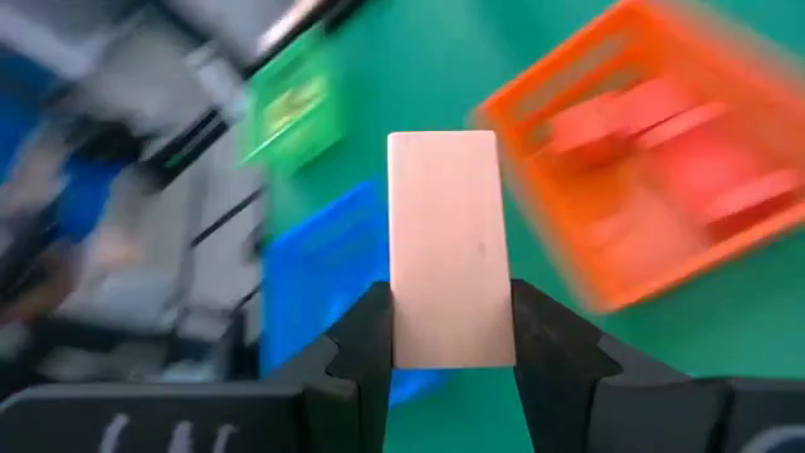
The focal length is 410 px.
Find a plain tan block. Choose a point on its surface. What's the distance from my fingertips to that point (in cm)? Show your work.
Where the fingertips would meet: at (442, 296), depth ≈ 10.9 cm
Plain tan block: at (450, 290), depth ≈ 9.8 cm
Forward = object depth − fingertip depth = 9.8 − 10.9 = -1.1 cm
Right of the fingertips ≈ 0.1 cm
Down from the fingertips ≈ -0.3 cm
Straight-line distance = √(forward² + right² + down²) = √((-1.1)² + 0.1² + (-0.3)²) = 1.1 cm
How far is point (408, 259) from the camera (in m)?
0.101
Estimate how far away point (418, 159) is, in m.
0.108
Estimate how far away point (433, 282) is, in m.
0.099
